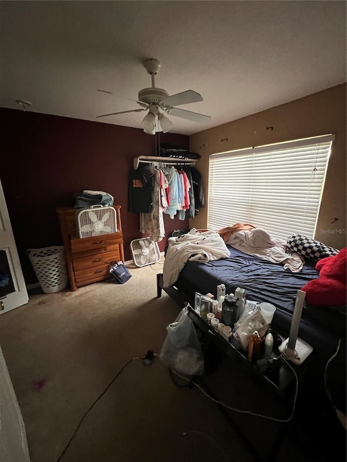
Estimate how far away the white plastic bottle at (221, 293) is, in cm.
139.4
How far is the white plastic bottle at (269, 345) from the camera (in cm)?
99.4
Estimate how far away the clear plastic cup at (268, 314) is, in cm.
108.8
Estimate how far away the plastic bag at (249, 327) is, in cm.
107.6
